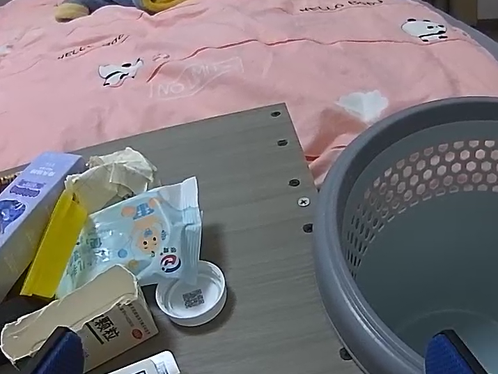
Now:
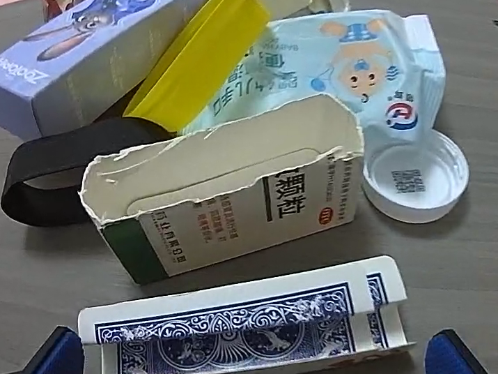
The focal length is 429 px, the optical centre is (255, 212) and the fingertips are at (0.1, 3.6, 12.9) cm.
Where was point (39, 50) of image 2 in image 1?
out of view
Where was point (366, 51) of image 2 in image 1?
[149, 222]
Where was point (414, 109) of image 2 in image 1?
[177, 256]
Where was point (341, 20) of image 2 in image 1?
[133, 203]
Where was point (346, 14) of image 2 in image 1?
[137, 197]
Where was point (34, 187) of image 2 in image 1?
out of view
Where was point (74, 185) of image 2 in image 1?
out of view
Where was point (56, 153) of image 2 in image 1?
out of view
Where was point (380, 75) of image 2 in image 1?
[158, 237]
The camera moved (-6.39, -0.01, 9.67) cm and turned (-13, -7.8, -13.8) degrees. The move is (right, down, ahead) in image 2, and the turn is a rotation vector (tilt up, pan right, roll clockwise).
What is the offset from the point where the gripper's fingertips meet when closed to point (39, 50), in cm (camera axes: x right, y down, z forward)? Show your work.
In image 1: out of view, so can't triangulate
Estimated depth ≈ 15.2 cm
Right of the camera ≈ -8.9 cm
Down from the camera ≈ -6.7 cm
Offset = (right, down, depth) − fingertips = (-8.9, -6.7, 15.2) − (0.1, 3.6, 12.9) = (-9.0, -10.3, 2.3) cm
Would the fingertips close on that exact spot? no
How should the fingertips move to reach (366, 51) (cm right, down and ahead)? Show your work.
In image 1: (149, 222)
Lens distortion: too large to triangulate
Estimated depth ≈ 15.1 cm
Right of the camera ≈ 4.2 cm
Down from the camera ≈ -6.1 cm
Offset = (right, down, depth) − fingertips = (4.2, -6.1, 15.1) − (0.1, 3.6, 12.9) = (4.1, -9.7, 2.2) cm
Would the fingertips close on that exact spot? no
